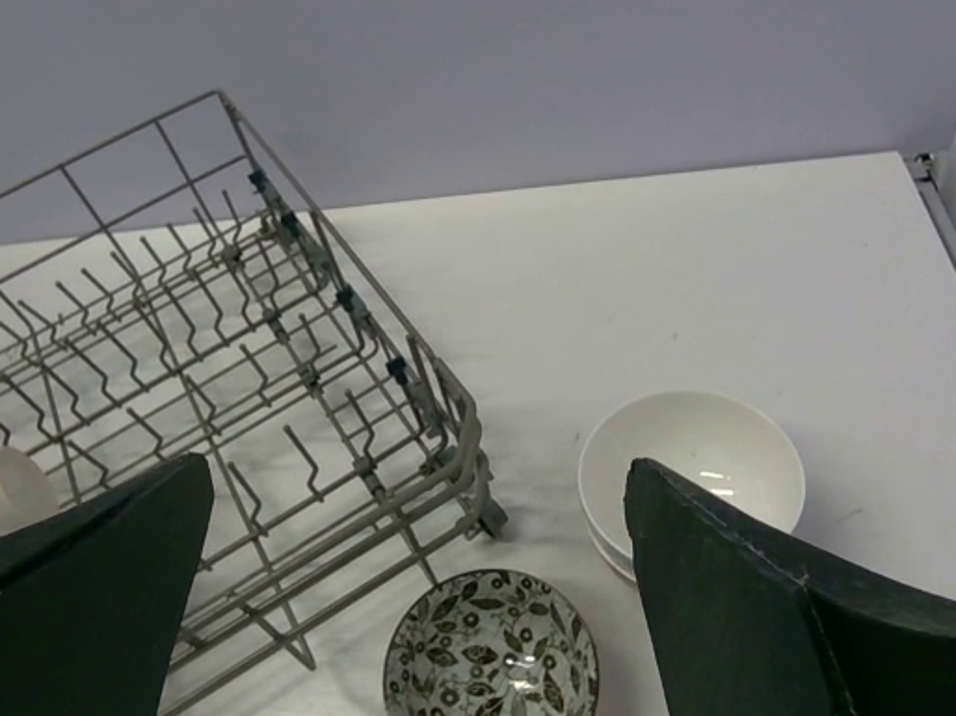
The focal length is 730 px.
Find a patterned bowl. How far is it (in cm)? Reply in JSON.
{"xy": [491, 657], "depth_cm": 43.7}
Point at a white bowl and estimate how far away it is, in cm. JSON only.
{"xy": [711, 437], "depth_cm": 43.8}
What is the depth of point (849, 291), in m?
0.563
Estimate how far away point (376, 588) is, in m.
0.492
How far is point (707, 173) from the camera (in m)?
0.676
